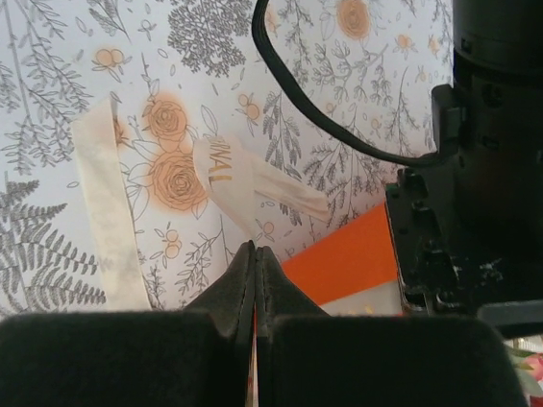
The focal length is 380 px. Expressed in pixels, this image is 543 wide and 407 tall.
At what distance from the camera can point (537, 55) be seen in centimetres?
7.2

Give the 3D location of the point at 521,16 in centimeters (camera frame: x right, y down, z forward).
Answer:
(4.6, -3.5, 7.1)

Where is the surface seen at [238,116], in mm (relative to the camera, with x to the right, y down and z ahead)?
(-24, -65, 281)

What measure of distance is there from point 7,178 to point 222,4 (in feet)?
0.61

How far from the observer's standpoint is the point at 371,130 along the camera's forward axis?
0.35 metres

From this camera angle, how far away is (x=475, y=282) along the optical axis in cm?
11.0

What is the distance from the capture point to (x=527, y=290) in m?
0.10

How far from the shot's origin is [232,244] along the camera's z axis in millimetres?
277

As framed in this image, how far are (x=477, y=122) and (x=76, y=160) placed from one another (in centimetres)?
21.2

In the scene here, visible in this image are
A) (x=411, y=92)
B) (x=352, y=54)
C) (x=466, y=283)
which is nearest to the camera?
(x=466, y=283)

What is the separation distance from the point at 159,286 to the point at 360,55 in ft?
0.87

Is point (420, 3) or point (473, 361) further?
point (420, 3)

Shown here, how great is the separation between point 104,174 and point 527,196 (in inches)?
8.52

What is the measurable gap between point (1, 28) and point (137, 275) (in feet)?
0.53

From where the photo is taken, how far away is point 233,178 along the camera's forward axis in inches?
10.95

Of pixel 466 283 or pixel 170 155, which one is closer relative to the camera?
pixel 466 283

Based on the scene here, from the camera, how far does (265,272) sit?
0.363ft

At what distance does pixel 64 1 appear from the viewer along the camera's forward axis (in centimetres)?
22.0

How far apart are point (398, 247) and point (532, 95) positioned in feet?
0.22

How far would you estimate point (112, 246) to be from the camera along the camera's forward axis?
0.767 ft

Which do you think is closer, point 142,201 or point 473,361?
point 473,361

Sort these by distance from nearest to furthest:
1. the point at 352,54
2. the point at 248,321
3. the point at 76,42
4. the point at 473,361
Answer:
1. the point at 473,361
2. the point at 248,321
3. the point at 76,42
4. the point at 352,54

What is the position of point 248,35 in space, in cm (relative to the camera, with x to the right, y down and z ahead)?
(-1.8, -12.8, 28.6)
